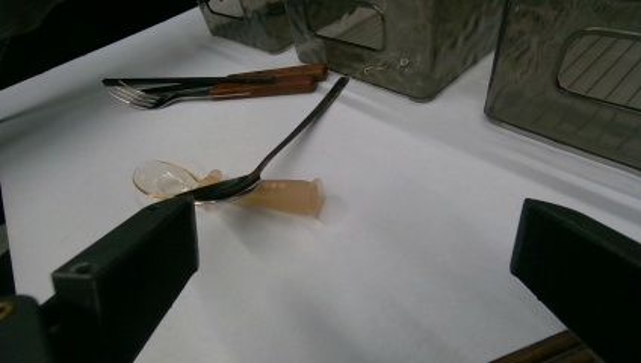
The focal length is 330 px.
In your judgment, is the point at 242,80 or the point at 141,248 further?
the point at 242,80

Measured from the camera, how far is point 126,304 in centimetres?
6.1

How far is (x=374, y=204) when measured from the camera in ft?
0.586

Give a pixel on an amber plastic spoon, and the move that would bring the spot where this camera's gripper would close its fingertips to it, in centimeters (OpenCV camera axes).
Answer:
[280,195], offset (-3.1, 0.1, 6.8)

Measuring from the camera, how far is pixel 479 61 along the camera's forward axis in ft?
0.829

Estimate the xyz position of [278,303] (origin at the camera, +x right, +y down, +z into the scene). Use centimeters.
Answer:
(-1.9, 5.6, 15.1)

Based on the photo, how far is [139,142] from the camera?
10.84 inches

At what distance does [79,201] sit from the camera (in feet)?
0.778

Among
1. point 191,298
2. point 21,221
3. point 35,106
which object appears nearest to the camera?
point 191,298

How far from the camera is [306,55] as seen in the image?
30.0cm

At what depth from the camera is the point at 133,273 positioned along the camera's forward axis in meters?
0.063

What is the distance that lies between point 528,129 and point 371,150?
90 millimetres

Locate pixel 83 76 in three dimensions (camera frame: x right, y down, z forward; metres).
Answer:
(-0.308, -0.137, 0.425)

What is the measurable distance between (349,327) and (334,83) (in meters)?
0.193

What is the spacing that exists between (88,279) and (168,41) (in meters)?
0.476

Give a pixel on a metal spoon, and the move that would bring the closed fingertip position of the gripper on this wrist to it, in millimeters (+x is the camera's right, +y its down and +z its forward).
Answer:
(291, 136), offset (-29, -37, 115)

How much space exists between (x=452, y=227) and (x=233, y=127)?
0.588ft

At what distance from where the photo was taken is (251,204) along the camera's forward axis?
19.6 centimetres

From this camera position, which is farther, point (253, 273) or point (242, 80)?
point (242, 80)
